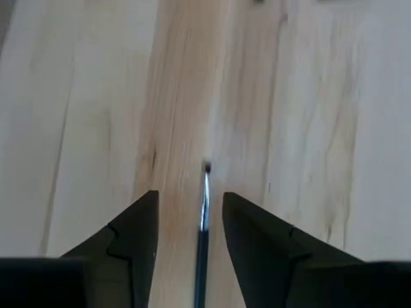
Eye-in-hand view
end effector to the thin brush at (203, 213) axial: 1.8 inches.
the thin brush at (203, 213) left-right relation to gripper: Right.
